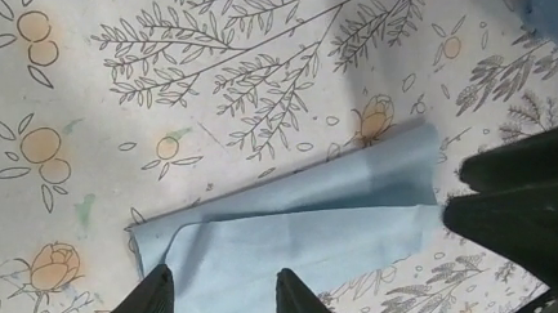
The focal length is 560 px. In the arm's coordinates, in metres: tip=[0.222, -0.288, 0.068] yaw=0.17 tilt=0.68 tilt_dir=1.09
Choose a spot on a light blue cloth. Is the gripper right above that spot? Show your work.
Light blue cloth: at (339, 218)
Going straight down, the gripper lands at: (153, 206)
Offset right in the image: about 0.076 m
Offset up in the image: about -0.014 m
Image right, in the arm's axes = (cos(yaw), sin(yaw)) = (cos(0.17), sin(0.17)) = (0.986, 0.169)
Image up, in the arm's axes = (-sin(yaw), cos(yaw)) = (-0.169, 0.986)
Move = offset right * image right + offset up * image up = 0.076 * (0.986, 0.169) + (-0.014) * (-0.169, 0.986) = (0.077, -0.001) m
Target = tip + move = (0.222, -0.288) + (0.077, -0.001) = (0.299, -0.289) m
Length of the move = sqrt(0.077^2 + (-0.001)^2) = 0.077 m
Lined up (within 0.02 m)? 0.077 >= 0.02, so no
